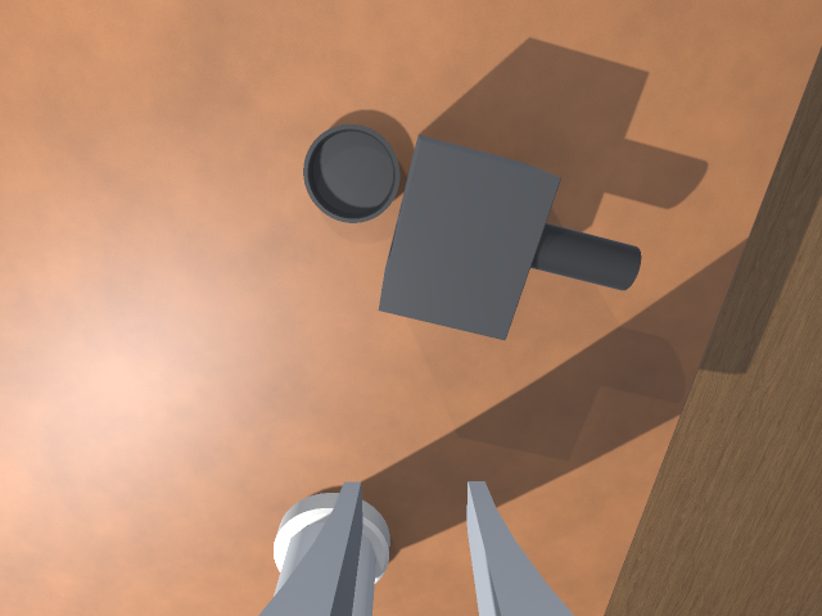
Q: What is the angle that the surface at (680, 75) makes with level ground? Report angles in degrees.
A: 0 degrees
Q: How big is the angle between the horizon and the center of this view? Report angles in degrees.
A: 70 degrees
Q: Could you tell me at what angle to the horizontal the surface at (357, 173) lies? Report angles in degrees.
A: 0 degrees
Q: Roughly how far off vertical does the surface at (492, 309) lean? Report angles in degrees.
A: 90 degrees
